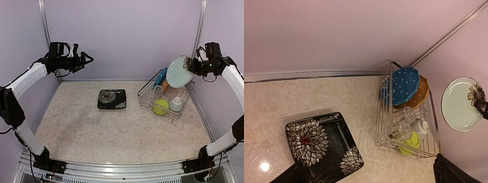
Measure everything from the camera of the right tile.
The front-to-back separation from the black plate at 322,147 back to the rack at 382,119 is 21.3 centimeters.
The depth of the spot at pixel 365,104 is 59.0 centimeters.
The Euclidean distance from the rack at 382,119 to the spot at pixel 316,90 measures 29.0 centimeters.
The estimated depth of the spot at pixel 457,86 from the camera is 46.5 centimeters.
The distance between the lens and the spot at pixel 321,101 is 47.7 centimeters.
